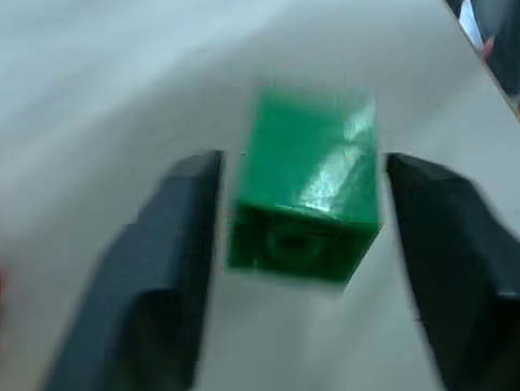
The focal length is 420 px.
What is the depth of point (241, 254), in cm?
9.8
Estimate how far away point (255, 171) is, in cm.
9.6
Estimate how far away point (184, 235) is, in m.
0.07
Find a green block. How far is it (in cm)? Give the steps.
Position in the image: (307, 210)
Endpoints: (239, 172), (377, 192)
Span in pixels = √((377 − 239)² + (192 − 172)²) = 139 px
Real span ≈ 3.2 cm
Depth = focal length × real span ÷ span in pixels = 420 × 3.2 ÷ 139 = 9.7 cm
